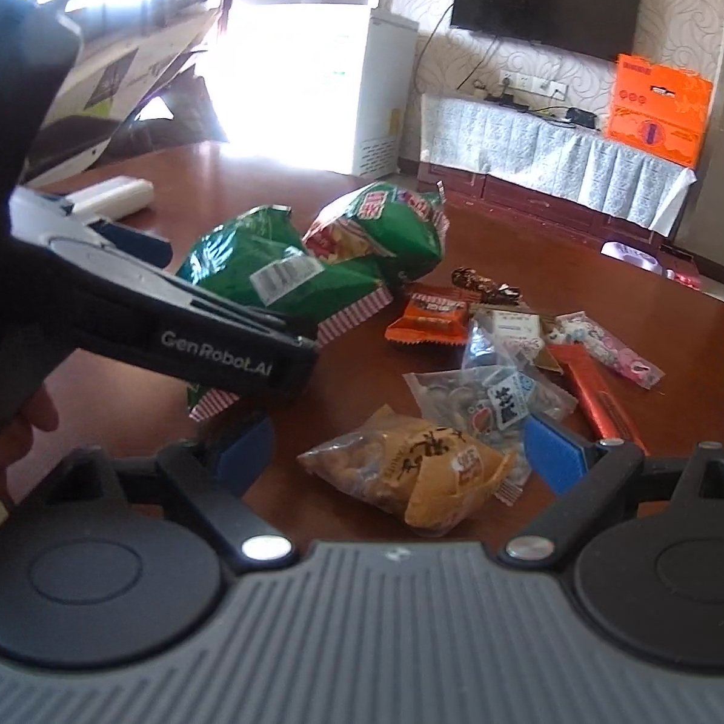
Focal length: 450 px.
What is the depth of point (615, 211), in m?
1.74
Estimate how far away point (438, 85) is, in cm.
229.5
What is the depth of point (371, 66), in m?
1.84
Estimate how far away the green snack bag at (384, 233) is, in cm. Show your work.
Physical size ≈ 10.1 cm
Edges: (309, 228), (444, 238)
Size in the image = √((444 - 309)² + (238 - 228)²) = 135 px
Depth = focal length · physical size / size in the image = 450 · 10.1 / 135 = 33.7 cm
